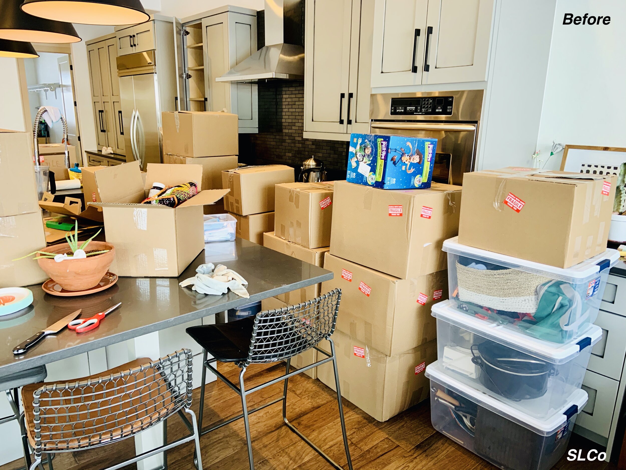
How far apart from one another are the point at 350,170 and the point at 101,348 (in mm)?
1422

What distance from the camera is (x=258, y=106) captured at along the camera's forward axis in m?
4.16

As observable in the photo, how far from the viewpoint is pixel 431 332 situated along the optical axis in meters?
2.18

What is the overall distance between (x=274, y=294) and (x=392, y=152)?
0.80 meters

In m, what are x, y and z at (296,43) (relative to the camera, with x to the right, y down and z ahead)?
(-0.13, -1.52, 3.55)

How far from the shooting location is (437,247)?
2.00 metres

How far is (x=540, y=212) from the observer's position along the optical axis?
1557 mm

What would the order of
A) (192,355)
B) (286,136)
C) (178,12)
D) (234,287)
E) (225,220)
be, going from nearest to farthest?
(192,355)
(234,287)
(225,220)
(286,136)
(178,12)

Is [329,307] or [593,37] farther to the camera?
[593,37]

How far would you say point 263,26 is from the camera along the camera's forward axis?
12.7ft

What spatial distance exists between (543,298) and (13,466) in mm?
2207

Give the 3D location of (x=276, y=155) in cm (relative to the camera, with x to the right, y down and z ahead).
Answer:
(-33, -73, 409)

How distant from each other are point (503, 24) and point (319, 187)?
1144 millimetres

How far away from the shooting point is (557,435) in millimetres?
1765

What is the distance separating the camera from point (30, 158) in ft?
4.67

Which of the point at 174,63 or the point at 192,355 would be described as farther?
the point at 174,63

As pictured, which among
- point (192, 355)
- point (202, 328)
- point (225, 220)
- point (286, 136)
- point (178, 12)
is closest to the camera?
point (192, 355)

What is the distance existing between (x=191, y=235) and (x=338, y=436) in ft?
3.79

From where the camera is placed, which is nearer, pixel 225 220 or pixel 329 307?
pixel 329 307

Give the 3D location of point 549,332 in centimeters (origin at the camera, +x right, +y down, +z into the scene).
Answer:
(88, 36, 166)

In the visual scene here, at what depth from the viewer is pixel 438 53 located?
218 centimetres

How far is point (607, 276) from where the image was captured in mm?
1838

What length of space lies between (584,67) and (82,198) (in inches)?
117
